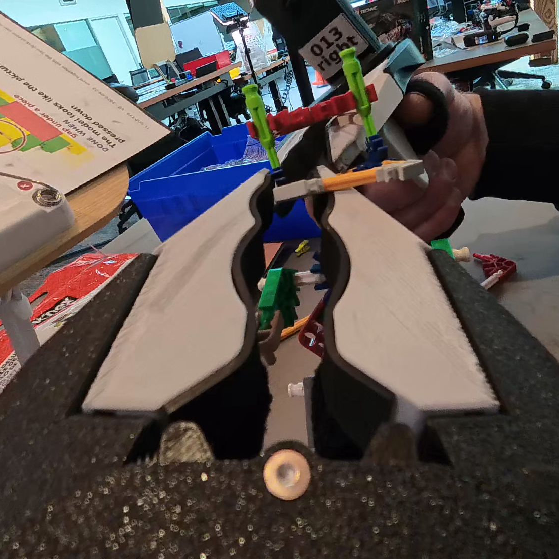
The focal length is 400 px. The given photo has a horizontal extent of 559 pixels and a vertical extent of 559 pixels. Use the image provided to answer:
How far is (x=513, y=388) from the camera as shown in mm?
68

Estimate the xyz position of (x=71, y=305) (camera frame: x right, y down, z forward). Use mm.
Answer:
(-238, 24, 489)

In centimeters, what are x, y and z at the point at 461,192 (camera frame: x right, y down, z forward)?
(12.0, -5.8, 25.3)

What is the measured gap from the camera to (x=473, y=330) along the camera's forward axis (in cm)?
7.6

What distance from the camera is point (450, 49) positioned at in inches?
57.79

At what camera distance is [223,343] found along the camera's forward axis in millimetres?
76

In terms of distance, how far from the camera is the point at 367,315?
0.080 m

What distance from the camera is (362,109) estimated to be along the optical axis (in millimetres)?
140

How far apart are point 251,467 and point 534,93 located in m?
0.312

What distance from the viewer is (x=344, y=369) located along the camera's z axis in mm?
72

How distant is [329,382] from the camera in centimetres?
7.9

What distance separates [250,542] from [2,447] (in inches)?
1.55

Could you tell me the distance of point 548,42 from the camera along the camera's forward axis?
3.746ft

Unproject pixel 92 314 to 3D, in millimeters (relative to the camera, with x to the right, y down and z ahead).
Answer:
(-36, 6, 83)
